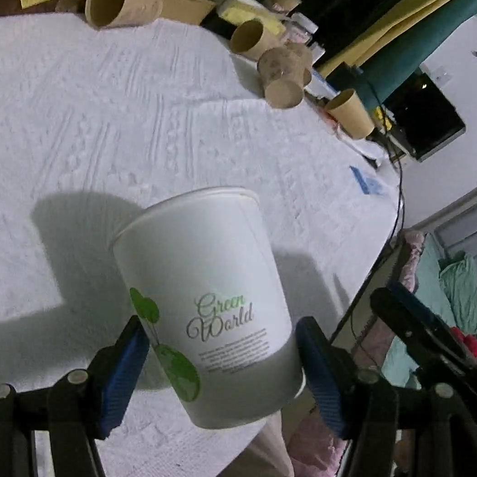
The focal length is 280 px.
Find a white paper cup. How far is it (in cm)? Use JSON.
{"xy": [208, 307], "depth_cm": 8.6}
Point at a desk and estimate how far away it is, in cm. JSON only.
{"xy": [42, 129], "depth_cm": 15.5}
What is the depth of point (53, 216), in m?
0.140
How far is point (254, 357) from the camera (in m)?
0.087
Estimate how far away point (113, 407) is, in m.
0.069
